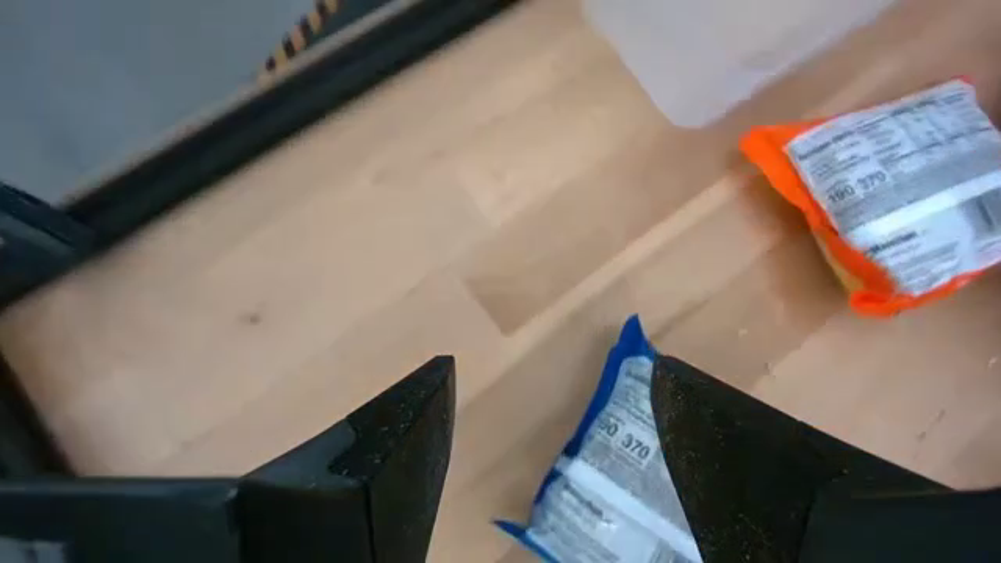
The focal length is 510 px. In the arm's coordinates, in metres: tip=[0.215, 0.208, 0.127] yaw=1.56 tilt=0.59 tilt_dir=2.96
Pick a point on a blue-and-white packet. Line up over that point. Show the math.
Blue-and-white packet: at (618, 469)
Going straight down, the gripper lands at: (494, 391)
Gap right in the picture ≈ 0.054 m
Gap up in the picture ≈ -0.035 m
Picture right, in the arm's axes = (cos(yaw), sin(yaw)) = (cos(1.56), sin(1.56)) = (0.011, 1.000)
Picture up, in the arm's axes = (-sin(yaw), cos(yaw)) = (-1.000, 0.011)
Move = gap right × picture right + gap up × picture up = 0.054 × (0.011, 1.000) + (-0.035) × (-1.000, 0.011) = (0.036, 0.054) m
Goal = tip + move = (0.215, 0.208) + (0.036, 0.054) = (0.251, 0.262) m
Length of the move = √(0.036² + 0.054²) = 0.065 m
Lined up already (within 0.02 m)? 0.065 ≥ 0.02, so no
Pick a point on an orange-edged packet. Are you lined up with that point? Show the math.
Orange-edged packet: at (884, 188)
Going straight down, the gripper lands at: (494, 391)
Gap right in the picture ≈ 0.185 m
Gap up in the picture ≈ 0.094 m
Picture right, in the arm's axes = (cos(yaw), sin(yaw)) = (cos(1.56), sin(1.56)) = (0.011, 1.000)
Picture up, in the arm's axes = (-sin(yaw), cos(yaw)) = (-1.000, 0.011)
Move = gap right × picture right + gap up × picture up = 0.185 × (0.011, 1.000) + 0.094 × (-1.000, 0.011) = (-0.092, 0.186) m
Goal = tip + move = (0.215, 0.208) + (-0.092, 0.186) = (0.123, 0.394) m
Length of the move = √((-0.092)² + 0.186²) = 0.208 m
Lined up (within 0.02 m)? 0.208 ≥ 0.02, so no
